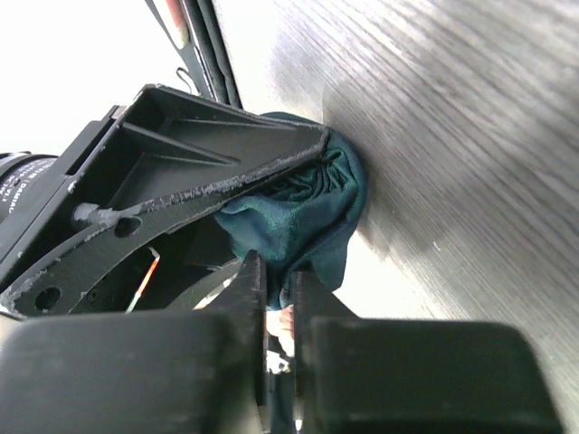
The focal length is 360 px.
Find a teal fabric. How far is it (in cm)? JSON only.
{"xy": [300, 221], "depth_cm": 12.3}
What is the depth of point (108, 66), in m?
0.72
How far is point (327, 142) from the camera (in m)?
0.14
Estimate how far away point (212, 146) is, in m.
0.15
